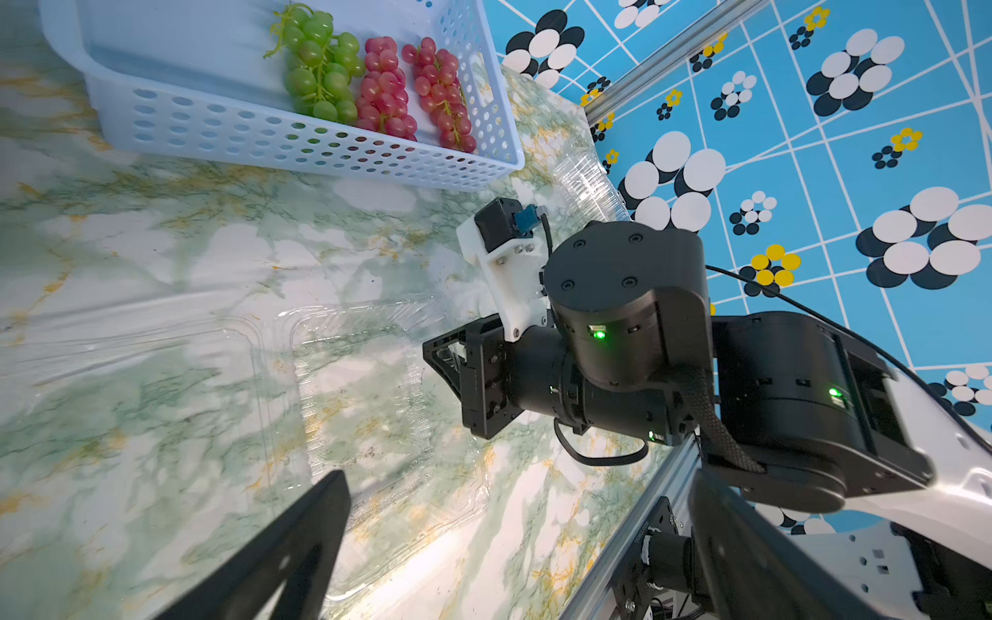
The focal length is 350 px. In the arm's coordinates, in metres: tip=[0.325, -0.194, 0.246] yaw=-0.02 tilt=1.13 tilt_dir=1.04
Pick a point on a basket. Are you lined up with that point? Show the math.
Basket: pixel (156, 99)
Spot straight below the gripper: (272, 476)
Gap right in the picture: about -0.120 m
Gap up in the picture: about 0.176 m
Picture right, in the arm's axes = (cos(yaw), sin(yaw)) = (cos(-0.02), sin(-0.02)) = (1.000, -0.020)
Picture up, in the arm's axes = (-sin(yaw), cos(yaw)) = (0.020, 1.000)
Move = gap right * picture right + gap up * picture up = -0.120 * (1.000, -0.020) + 0.176 * (0.020, 1.000) = (-0.116, 0.178) m
Goal = tip + move = (0.325, -0.194) + (-0.116, 0.178) = (0.209, -0.016) m
Distance to move = sqrt((-0.116)^2 + 0.178^2) = 0.212 m
Lined up (within 0.02 m)? 0.212 >= 0.02, so no
